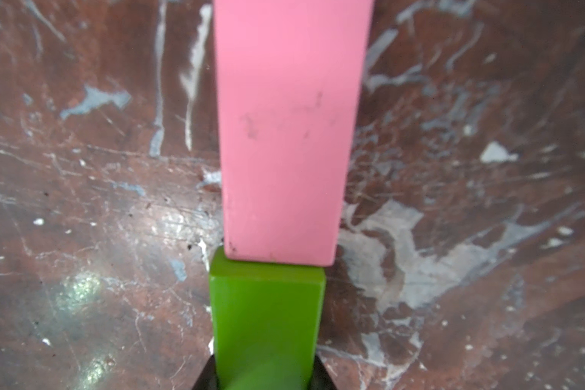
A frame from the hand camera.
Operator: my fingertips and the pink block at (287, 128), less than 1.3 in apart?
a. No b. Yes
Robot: a. No
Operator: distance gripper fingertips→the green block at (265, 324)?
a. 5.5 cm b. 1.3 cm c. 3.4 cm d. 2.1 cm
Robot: c. 3.4 cm
